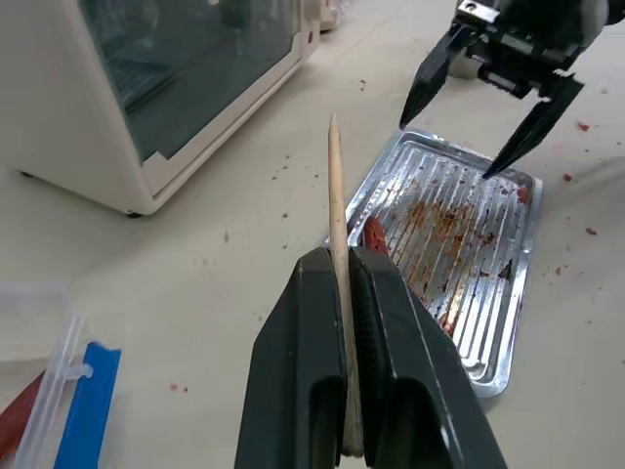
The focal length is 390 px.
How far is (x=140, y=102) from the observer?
233mm

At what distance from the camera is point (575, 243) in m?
0.280

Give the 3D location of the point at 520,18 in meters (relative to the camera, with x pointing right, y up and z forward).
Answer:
(0.129, 0.133, 0.229)

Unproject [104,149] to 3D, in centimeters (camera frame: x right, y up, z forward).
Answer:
(-12.4, 5.4, 23.6)

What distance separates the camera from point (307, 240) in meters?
0.290

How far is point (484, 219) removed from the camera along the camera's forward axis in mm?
297

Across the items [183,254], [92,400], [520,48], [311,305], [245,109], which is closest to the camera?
[311,305]

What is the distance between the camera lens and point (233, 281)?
26.8 centimetres

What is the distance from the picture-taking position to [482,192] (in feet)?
1.035

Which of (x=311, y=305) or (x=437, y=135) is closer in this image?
(x=311, y=305)

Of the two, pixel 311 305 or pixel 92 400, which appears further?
pixel 92 400

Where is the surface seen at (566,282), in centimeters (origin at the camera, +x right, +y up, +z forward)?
(17.6, -3.1, 25.8)

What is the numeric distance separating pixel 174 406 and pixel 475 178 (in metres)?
0.284

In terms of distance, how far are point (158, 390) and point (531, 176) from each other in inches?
13.04

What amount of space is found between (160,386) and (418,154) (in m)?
0.277

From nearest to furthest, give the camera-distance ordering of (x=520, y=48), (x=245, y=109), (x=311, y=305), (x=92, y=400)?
(x=311, y=305)
(x=92, y=400)
(x=520, y=48)
(x=245, y=109)

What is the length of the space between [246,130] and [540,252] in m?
0.278

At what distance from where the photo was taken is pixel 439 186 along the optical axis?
32.1 cm

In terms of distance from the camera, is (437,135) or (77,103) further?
(437,135)

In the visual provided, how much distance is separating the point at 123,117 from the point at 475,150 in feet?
0.959

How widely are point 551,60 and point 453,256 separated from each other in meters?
0.137

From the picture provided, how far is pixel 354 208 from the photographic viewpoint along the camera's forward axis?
309 millimetres

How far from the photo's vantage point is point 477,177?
327mm
